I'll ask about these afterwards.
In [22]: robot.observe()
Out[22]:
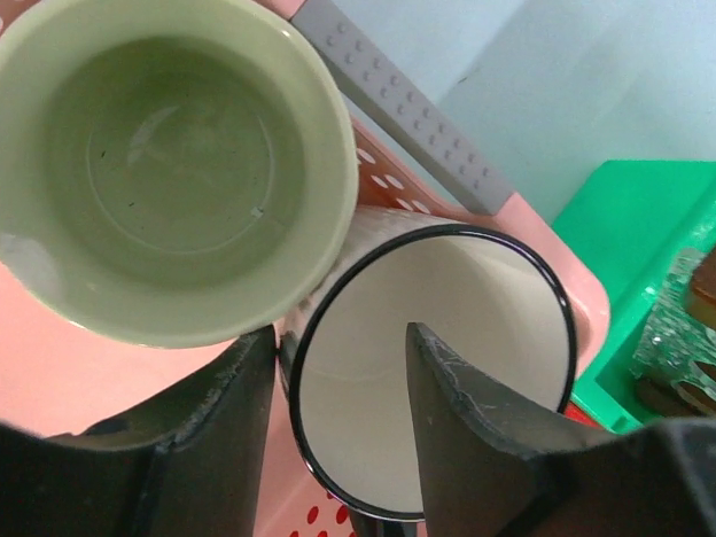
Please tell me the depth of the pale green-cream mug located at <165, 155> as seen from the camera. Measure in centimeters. 19.0
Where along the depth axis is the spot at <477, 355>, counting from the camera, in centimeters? 16.6
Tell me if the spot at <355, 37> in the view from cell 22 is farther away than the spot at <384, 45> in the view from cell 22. no
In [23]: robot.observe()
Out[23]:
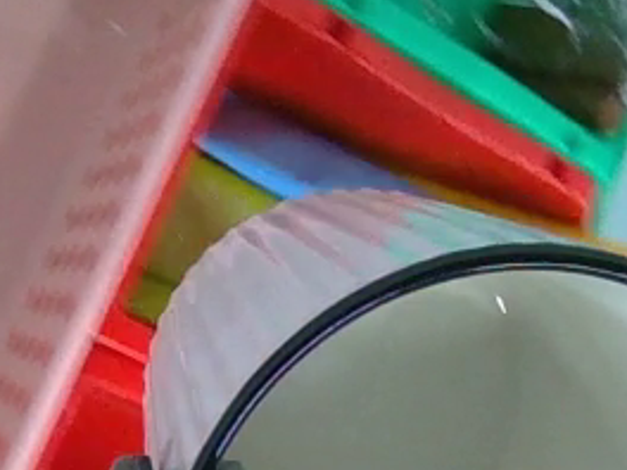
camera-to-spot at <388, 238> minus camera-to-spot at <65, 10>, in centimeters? -22.0
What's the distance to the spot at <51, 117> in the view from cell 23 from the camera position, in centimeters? 35.4
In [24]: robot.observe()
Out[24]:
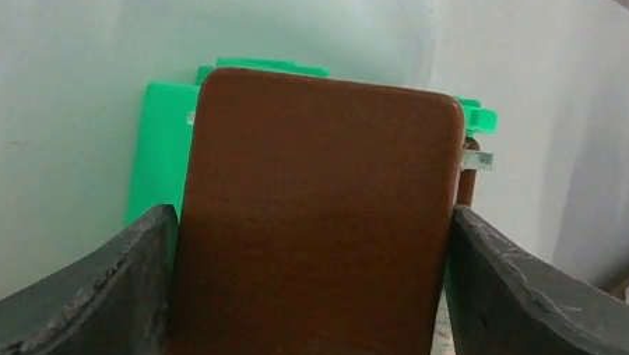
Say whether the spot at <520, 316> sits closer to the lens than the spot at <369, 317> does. yes
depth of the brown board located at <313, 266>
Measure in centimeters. 12.9
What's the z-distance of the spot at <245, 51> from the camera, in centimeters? 27.0
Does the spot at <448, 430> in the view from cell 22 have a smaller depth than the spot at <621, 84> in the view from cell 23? yes
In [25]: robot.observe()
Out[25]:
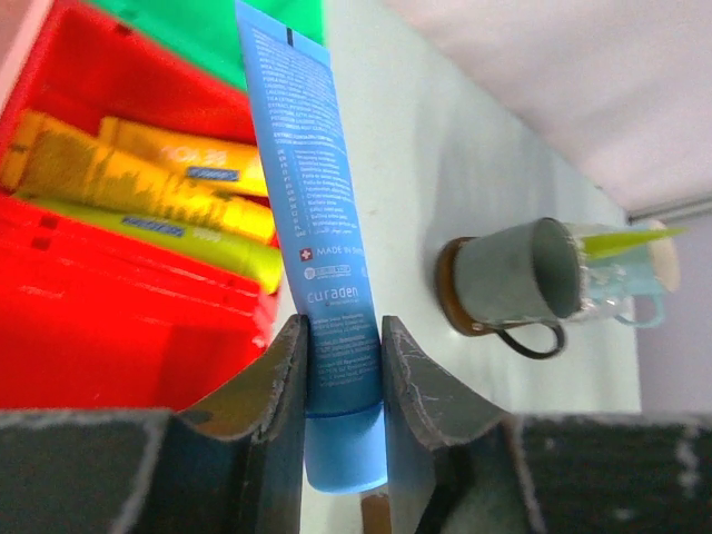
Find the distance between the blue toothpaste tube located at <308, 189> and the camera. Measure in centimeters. 13.9
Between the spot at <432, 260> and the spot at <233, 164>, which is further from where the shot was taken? spot at <432, 260>
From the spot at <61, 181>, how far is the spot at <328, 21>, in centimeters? 30.7
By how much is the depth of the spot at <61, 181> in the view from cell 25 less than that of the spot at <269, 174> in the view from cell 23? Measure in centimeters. 7.6
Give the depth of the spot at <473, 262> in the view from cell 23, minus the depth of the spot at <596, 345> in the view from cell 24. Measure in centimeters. 5.6
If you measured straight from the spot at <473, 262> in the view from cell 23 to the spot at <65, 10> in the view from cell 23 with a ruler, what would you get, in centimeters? 27.2
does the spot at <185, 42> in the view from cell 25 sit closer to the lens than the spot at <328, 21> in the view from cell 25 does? yes
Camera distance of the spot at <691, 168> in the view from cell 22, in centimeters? 20.5
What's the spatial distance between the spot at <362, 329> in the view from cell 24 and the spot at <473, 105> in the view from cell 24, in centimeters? 16.5
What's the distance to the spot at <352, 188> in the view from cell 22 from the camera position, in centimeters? 12.8
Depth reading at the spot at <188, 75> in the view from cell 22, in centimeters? 17.7
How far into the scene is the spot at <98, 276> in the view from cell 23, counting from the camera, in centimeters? 27.5
